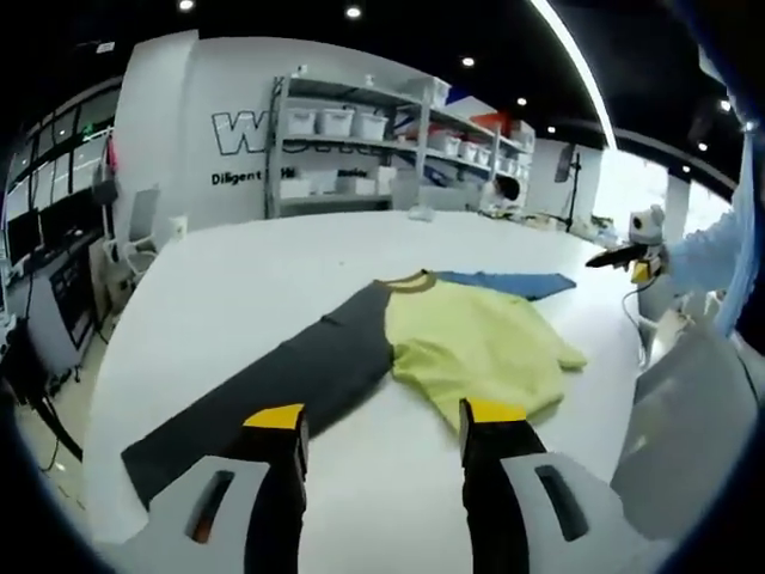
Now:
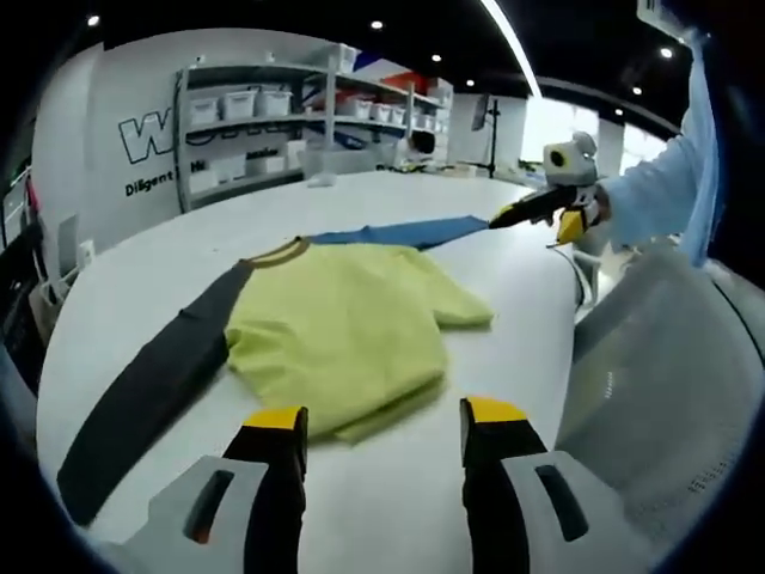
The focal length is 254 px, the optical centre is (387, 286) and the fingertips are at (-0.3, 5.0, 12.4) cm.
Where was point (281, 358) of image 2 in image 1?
[442, 373]
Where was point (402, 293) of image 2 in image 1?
[530, 337]
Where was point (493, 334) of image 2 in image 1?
[584, 377]
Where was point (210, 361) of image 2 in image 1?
[381, 369]
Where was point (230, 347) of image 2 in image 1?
[395, 359]
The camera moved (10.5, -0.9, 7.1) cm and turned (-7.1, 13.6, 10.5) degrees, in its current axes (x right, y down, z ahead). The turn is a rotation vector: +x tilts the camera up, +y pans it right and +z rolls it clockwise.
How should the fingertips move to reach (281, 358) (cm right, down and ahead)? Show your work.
Match in image 1: (442, 373)
Lens distortion: too large to triangulate
Estimated depth ≈ 20.6 cm
Right of the camera ≈ -9.4 cm
Down from the camera ≈ 6.4 cm
Offset = (right, down, depth) − fingertips = (-9.4, 6.4, 20.6) − (-0.3, 5.0, 12.4) = (-9.1, 1.4, 8.2) cm
Between the fingers? no
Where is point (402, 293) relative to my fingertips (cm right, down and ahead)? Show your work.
Match in image 1: (530, 337)
Lens distortion: too large to triangulate
Estimated depth ≈ 26.8 cm
Right of the camera = (x − centre x) × depth ÷ focal length = (402 − 387) × 26.8 ÷ 254 = 1.6 cm
Down from the camera = (y − centre y) × depth ÷ focal length = (293 − 286) × 26.8 ÷ 254 = 0.7 cm
Offset = (right, down, depth) − fingertips = (1.6, 0.7, 26.8) − (-0.3, 5.0, 12.4) = (1.9, -4.3, 14.4) cm
Between the fingers? no
